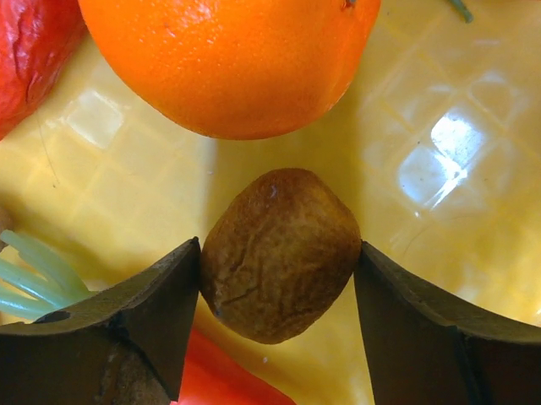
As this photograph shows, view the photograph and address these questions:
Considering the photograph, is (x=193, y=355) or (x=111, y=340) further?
(x=193, y=355)

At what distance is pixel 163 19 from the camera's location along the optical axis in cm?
7.2

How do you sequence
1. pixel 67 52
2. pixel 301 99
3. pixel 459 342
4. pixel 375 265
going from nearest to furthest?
pixel 459 342
pixel 301 99
pixel 375 265
pixel 67 52

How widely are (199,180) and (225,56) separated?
89 millimetres

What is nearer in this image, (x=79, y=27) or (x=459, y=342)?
(x=459, y=342)

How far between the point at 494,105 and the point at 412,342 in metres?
0.10

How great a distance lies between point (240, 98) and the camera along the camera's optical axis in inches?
3.23

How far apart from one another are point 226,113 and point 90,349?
0.06m

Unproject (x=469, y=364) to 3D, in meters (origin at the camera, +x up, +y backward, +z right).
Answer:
(-0.027, -0.059, 0.033)

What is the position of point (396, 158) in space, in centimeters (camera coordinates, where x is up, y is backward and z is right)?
(1.8, -14.4, 5.0)

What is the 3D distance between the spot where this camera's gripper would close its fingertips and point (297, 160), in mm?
37

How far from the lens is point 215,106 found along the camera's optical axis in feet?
0.28

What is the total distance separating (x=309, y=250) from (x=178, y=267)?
0.04 meters

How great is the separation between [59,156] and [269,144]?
0.09m

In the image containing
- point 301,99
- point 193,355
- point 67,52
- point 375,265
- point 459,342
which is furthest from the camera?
point 193,355

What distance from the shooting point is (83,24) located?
134mm

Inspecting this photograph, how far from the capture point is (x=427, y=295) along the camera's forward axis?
0.09 metres

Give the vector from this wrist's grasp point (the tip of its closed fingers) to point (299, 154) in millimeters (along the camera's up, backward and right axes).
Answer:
(38, 0, 9)

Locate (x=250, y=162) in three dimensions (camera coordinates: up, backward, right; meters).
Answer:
(0.017, -0.153, -0.008)

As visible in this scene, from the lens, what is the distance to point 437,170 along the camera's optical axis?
0.472 feet

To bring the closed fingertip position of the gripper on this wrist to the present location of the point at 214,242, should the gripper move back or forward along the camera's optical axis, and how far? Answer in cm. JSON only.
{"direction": "back", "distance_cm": 2.0}

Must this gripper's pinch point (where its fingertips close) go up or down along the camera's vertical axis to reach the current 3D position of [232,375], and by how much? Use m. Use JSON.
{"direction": "down", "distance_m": 0.059}

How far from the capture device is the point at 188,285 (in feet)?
0.41

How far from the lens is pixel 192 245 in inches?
5.34

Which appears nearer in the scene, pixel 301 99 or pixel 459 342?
pixel 459 342

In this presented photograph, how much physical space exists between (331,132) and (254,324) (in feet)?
0.26

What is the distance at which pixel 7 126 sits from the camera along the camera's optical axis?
147 millimetres
